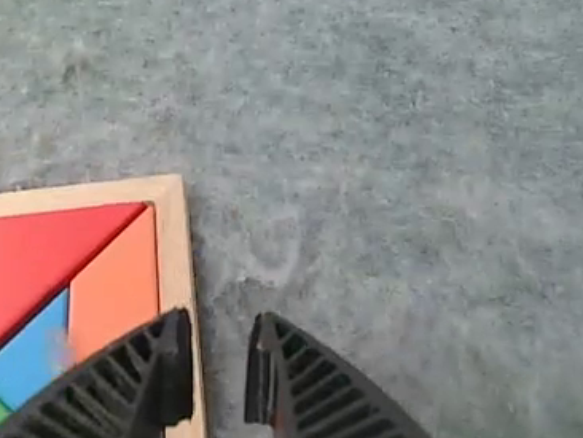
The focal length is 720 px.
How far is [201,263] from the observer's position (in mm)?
215

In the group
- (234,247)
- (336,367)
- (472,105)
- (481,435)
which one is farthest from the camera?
(472,105)

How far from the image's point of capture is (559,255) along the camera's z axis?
0.218 m

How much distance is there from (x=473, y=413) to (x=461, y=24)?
0.497 ft

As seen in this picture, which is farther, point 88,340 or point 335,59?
point 335,59

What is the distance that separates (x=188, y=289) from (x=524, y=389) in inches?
3.68

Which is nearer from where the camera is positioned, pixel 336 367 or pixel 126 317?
pixel 336 367

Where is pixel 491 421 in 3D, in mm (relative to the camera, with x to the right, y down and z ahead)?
(51, 52, 191)

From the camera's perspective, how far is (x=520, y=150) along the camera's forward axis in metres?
0.241

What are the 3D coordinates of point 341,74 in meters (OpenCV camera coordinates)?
(0.018, -0.053, 0.262)

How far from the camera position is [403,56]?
267mm

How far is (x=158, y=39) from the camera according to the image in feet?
0.889

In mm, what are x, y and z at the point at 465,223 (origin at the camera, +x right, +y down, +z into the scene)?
(53, 1, 224)

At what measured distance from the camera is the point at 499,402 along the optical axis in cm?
19.4

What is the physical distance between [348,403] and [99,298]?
0.368 ft

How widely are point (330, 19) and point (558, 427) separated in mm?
166

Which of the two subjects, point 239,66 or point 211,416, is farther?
point 239,66

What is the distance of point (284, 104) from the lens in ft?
0.830

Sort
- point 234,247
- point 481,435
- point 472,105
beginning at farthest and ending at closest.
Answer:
1. point 472,105
2. point 234,247
3. point 481,435

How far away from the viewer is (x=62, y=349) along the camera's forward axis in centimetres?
18.9

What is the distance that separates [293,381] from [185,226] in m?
0.112

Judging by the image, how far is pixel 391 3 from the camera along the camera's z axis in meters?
0.284

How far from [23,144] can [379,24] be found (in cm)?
14.0
